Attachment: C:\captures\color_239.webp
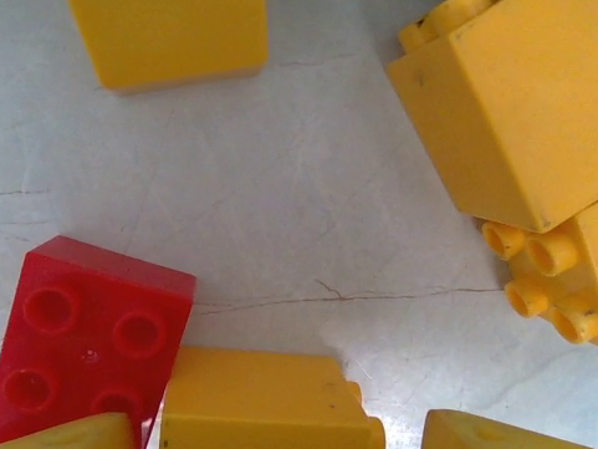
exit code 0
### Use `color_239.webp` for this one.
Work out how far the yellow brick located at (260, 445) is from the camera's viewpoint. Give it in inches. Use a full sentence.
The yellow brick located at (260, 445) has a depth from the camera of 3.1 in.

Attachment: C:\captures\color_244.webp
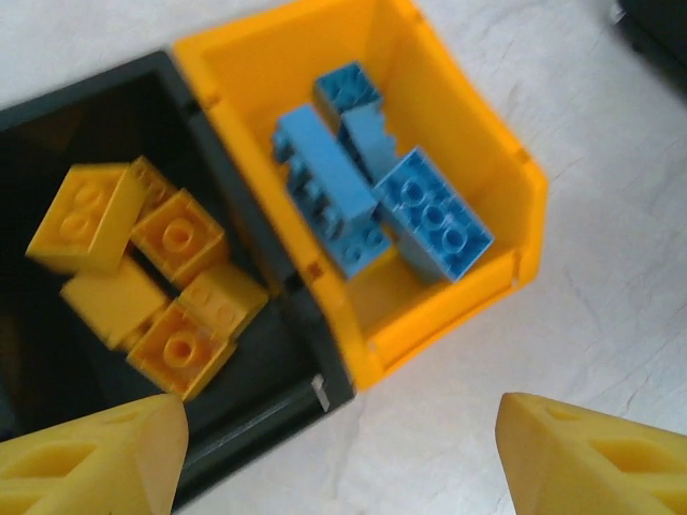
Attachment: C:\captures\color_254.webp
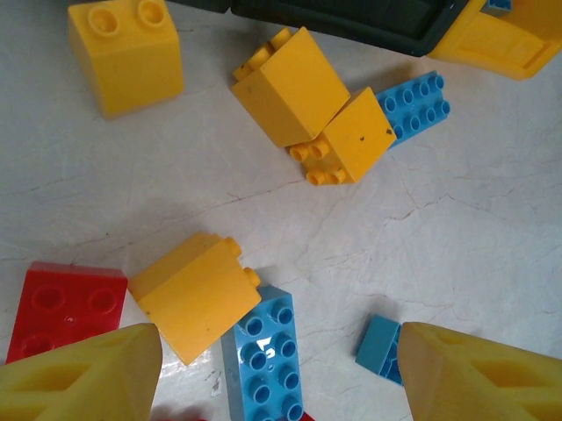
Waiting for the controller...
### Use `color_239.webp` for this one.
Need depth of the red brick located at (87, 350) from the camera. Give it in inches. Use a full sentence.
The range from the camera to the red brick located at (87, 350) is 3.5 in.

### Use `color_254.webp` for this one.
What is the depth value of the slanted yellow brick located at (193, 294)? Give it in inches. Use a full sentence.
The depth of the slanted yellow brick located at (193, 294) is 5.0 in.

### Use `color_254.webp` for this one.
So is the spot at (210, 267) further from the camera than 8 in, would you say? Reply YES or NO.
NO

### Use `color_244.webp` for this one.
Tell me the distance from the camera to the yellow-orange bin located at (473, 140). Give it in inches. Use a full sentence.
In camera coordinates, the yellow-orange bin located at (473, 140) has a depth of 8.4 in.

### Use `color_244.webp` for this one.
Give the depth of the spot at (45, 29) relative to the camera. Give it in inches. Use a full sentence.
The z-distance from the camera to the spot at (45, 29) is 10.6 in.

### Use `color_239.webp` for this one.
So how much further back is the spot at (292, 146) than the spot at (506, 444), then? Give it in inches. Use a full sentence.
The additional distance from the camera to the spot at (292, 146), beyond the spot at (506, 444), is 1.4 in.

